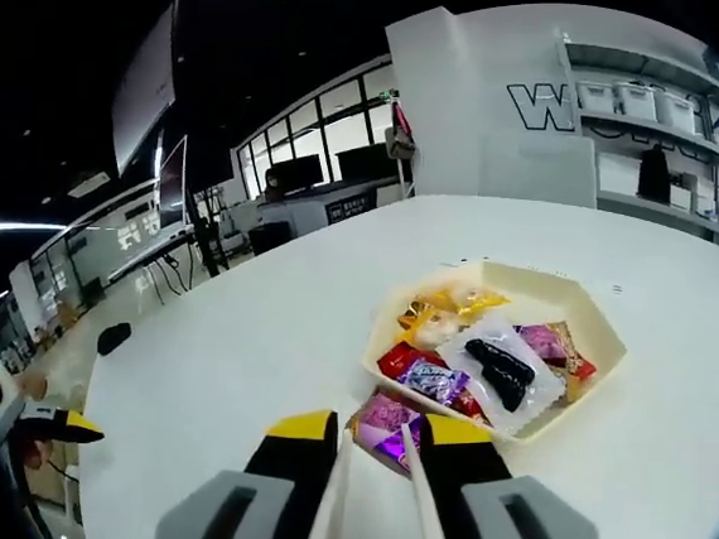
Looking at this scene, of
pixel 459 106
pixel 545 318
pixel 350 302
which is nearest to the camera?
pixel 545 318

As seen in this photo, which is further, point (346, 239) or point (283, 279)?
point (346, 239)

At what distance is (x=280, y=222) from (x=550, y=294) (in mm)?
2467

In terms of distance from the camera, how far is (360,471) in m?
0.12

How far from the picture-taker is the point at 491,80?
167.8cm

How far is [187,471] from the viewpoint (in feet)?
0.41

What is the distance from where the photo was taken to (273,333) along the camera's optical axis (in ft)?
0.96

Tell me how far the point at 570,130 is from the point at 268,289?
2451mm

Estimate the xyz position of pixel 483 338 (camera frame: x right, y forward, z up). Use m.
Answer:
(0.081, 0.156, -0.045)

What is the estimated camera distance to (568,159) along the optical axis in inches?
24.65

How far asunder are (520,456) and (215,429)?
22.7 centimetres

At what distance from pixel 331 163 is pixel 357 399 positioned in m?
4.16

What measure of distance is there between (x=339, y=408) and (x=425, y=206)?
0.76m

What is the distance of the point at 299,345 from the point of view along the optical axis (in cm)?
26.1

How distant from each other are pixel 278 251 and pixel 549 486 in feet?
2.17

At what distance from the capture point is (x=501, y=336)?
0.505 ft

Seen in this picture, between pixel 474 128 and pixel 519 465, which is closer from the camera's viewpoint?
pixel 519 465

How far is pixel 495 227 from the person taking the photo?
0.51m

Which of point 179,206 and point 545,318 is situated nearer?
point 545,318

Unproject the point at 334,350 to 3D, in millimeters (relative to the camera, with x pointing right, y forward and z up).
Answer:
(-24, 245, -77)

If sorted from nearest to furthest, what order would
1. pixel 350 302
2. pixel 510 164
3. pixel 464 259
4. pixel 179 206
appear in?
pixel 350 302
pixel 464 259
pixel 179 206
pixel 510 164

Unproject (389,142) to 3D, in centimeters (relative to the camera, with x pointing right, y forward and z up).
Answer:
(26.5, 232.0, 122.3)

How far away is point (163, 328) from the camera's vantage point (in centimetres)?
36.6
